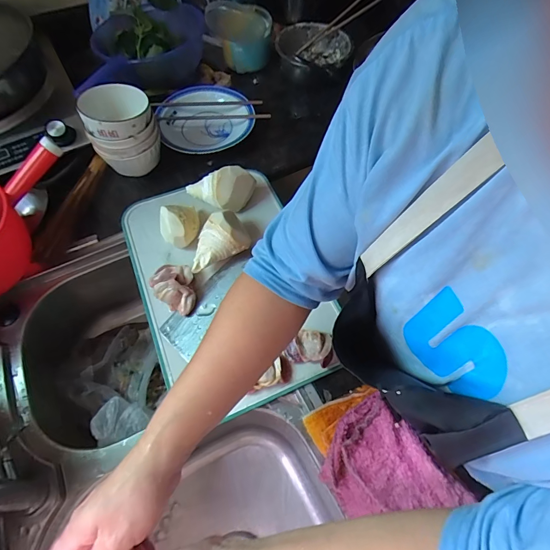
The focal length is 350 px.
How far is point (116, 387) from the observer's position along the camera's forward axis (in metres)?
0.613

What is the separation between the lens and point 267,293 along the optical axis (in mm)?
343

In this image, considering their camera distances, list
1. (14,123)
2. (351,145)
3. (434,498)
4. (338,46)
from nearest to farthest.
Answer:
1. (351,145)
2. (434,498)
3. (14,123)
4. (338,46)

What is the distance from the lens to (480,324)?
235mm

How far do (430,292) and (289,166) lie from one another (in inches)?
20.28

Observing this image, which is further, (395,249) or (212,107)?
(212,107)

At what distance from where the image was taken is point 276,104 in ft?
2.468

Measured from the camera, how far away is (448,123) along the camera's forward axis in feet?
0.676

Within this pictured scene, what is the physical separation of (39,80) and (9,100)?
0.207ft

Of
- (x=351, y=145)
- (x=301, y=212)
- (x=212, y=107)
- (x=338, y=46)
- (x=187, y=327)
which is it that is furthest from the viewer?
(x=338, y=46)

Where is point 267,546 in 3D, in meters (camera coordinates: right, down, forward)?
(-0.006, 0.218, 0.287)

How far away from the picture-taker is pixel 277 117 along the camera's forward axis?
74.0 cm

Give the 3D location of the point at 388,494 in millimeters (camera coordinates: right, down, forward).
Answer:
(133, 257, 416)

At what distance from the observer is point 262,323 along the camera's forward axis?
342 mm

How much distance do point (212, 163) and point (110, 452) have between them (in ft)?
1.708

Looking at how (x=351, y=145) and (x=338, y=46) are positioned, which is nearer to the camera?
(x=351, y=145)

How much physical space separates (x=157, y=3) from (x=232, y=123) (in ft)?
1.226

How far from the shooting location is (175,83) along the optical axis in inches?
32.22

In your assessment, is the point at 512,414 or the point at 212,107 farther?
the point at 212,107

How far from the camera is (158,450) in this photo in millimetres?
293

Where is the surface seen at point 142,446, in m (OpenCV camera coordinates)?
(-0.111, 0.144, 0.299)

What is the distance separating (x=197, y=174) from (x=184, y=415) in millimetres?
529

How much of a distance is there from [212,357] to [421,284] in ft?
0.628
